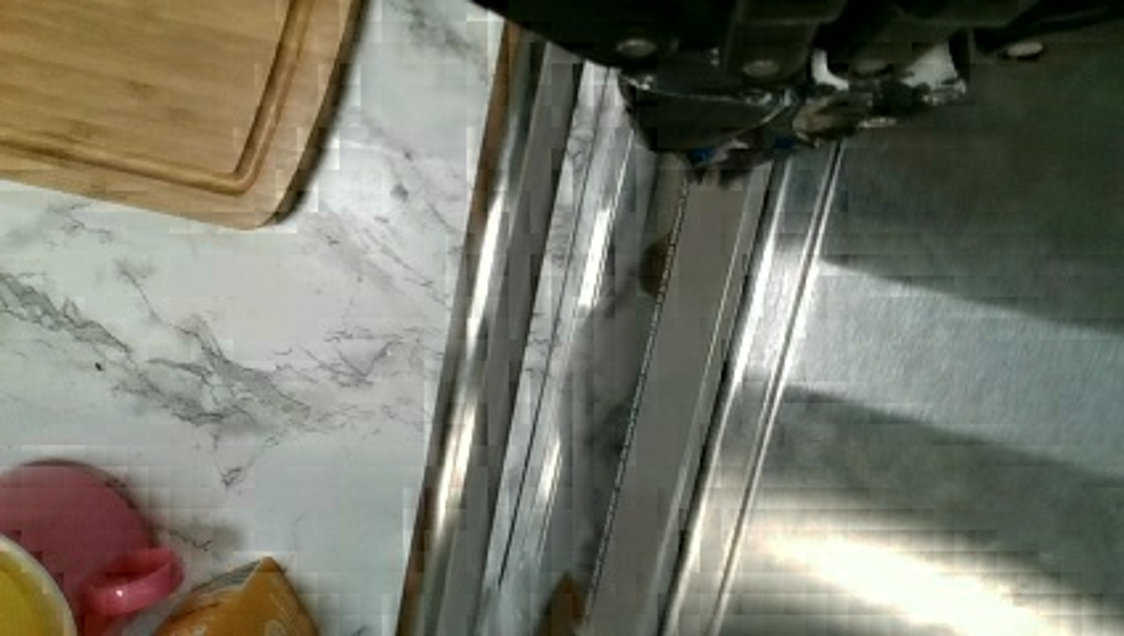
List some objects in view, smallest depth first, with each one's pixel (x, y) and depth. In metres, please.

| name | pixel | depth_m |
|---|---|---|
| wooden cutting board | [205, 109] | 0.362 |
| pink mug | [78, 526] | 0.370 |

